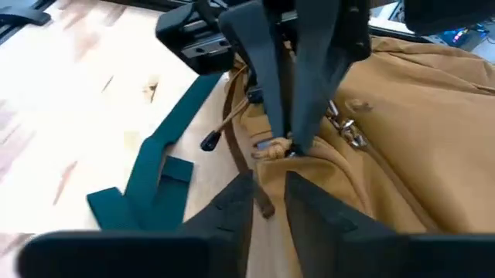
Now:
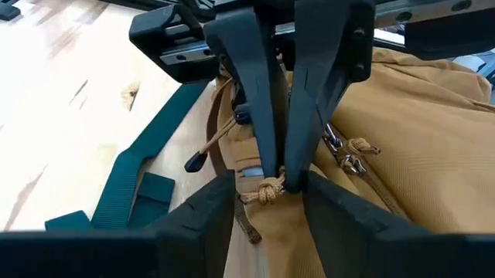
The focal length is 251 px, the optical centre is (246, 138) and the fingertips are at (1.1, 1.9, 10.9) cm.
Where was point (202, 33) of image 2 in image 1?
[217, 26]
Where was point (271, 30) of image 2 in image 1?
[277, 18]
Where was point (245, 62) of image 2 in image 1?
[255, 46]
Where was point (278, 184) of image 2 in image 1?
[286, 144]
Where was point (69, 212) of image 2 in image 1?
[105, 188]
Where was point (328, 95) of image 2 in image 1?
[330, 72]
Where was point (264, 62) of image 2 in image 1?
[272, 46]
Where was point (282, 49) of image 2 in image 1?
[287, 34]
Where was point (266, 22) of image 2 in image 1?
[272, 11]
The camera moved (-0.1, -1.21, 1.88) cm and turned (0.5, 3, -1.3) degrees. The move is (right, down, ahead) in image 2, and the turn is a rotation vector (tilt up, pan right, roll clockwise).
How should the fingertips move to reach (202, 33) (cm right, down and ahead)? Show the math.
Same point in image 1: (217, 26)
Lens distortion: small
Without the rotation = (217, 26) rotated by (-0.5, -3, 1.3) degrees = (206, 27)
Parallax in y = 27 - 33 = -6 px, too small to triangulate
Estimated depth ≈ 15.1 cm
Right of the camera = (x - centre x) * depth / focal length = (202 - 246) * 15.1 / 251 = -2.6 cm
Down from the camera = (y - centre y) * depth / focal length = (33 - 138) * 15.1 / 251 = -6.3 cm
From the fingertips = (right, down, depth) - fingertips = (-2.6, -6.3, 15.1) - (1.1, 1.9, 10.9) = (-3.7, -8.2, 4.2) cm
Is that point where the fingertips would close? no
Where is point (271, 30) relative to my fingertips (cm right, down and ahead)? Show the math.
Same point in image 1: (277, 18)
Lens distortion: small
Without the rotation = (277, 18) rotated by (-0.5, -3, 1.3) degrees = (266, 22)
Parallax in y = 22 - 30 = -8 px, too small to triangulate
Estimated depth ≈ 12.3 cm
Right of the camera = (x - centre x) * depth / focal length = (271 - 246) * 12.3 / 251 = 1.2 cm
Down from the camera = (y - centre y) * depth / focal length = (30 - 138) * 12.3 / 251 = -5.3 cm
From the fingertips = (right, down, depth) - fingertips = (1.2, -5.3, 12.3) - (1.1, 1.9, 10.9) = (0.1, -7.2, 1.4) cm
Is that point where the fingertips would close? no
